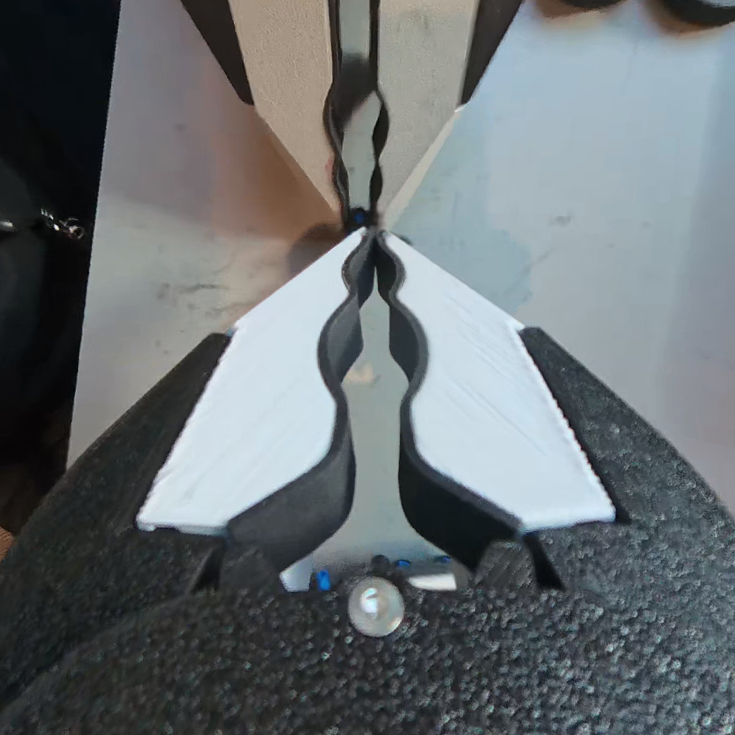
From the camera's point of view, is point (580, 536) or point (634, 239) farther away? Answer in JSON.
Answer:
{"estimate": "point (634, 239)"}
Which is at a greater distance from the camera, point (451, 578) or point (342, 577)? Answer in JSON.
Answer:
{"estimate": "point (342, 577)"}
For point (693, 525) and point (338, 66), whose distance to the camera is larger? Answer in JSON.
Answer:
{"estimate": "point (338, 66)"}
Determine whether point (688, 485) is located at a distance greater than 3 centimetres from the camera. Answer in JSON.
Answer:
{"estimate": true}
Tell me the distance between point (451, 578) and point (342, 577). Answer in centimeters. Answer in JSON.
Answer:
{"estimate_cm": 5.0}
